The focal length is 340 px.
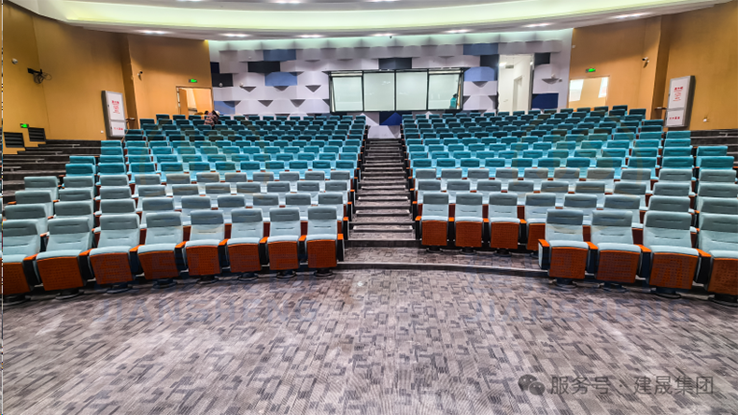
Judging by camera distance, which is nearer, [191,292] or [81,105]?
[191,292]

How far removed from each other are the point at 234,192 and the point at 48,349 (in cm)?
264

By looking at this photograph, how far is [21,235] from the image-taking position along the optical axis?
321 centimetres

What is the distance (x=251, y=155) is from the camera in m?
5.86

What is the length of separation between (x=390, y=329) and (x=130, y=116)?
8.95 meters

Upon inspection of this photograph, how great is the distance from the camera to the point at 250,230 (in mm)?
3564

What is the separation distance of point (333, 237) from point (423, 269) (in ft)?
3.23

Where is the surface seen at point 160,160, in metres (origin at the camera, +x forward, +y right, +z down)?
(5.57, -3.45, -0.78)

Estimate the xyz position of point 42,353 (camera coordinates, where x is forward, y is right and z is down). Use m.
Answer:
(2.21, -2.14, 0.96)

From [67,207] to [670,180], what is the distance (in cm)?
686

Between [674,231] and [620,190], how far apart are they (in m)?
0.82

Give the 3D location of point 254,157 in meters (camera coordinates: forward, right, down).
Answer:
(5.89, -2.00, -0.87)

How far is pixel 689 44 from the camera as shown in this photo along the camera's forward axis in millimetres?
6695

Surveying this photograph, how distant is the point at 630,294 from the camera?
286 cm

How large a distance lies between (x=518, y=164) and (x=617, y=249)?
2168mm

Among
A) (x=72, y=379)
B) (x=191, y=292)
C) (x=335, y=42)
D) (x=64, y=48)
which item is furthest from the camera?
(x=335, y=42)

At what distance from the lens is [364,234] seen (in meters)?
4.24

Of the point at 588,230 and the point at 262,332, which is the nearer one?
the point at 262,332

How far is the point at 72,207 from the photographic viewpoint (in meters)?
3.55

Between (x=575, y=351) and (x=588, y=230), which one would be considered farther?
(x=588, y=230)

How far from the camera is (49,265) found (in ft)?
9.74

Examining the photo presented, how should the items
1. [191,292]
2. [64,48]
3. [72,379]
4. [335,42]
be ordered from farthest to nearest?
[335,42]
[64,48]
[191,292]
[72,379]

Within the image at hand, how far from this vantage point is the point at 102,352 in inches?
86.3
